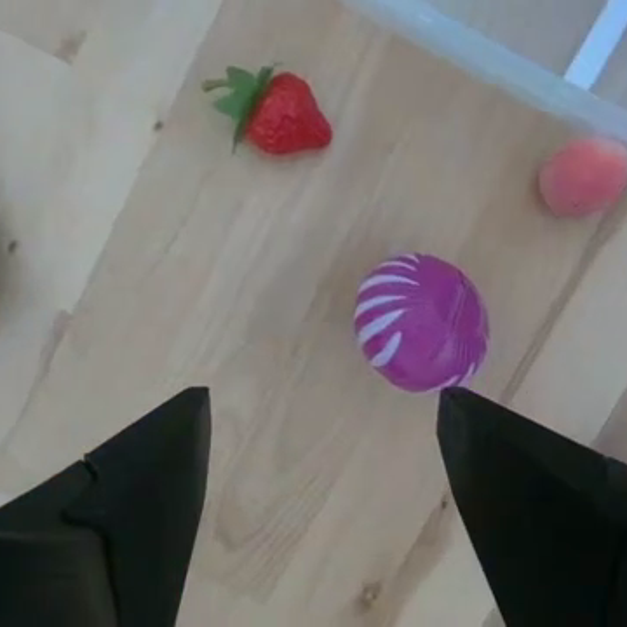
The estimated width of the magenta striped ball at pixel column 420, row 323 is 4.9 cm.
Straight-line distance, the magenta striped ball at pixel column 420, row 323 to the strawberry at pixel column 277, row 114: 9.6 cm.
